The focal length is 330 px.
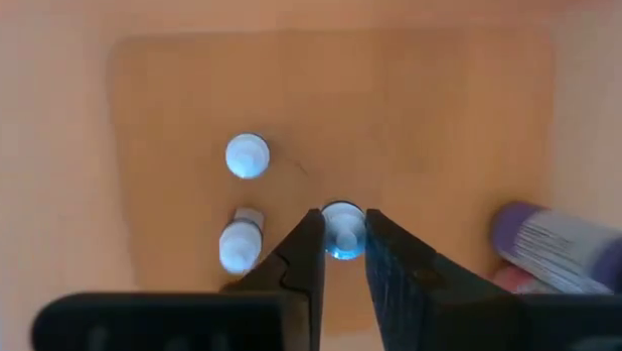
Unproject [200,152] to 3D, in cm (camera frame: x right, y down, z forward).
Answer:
(-5.5, -1.1, 16.4)

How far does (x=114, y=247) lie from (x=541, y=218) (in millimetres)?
219

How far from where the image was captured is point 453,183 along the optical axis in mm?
183

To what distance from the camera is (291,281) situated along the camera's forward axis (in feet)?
0.209

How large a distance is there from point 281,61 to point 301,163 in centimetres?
5.2

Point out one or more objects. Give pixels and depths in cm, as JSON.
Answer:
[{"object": "tray floor", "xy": [440, 115], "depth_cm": 17.7}]

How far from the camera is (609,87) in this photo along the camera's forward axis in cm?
18.7

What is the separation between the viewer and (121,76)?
155mm

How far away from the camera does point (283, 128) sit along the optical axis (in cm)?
16.8

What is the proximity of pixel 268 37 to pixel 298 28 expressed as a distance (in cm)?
1.6

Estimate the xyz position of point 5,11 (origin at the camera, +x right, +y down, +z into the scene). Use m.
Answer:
(-0.137, -0.073, 0.145)

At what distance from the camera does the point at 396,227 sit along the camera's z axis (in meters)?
0.092

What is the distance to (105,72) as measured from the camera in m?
0.154

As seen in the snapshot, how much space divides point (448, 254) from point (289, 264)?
148mm

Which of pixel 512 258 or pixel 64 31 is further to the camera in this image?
pixel 512 258

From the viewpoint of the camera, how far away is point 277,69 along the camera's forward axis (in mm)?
163
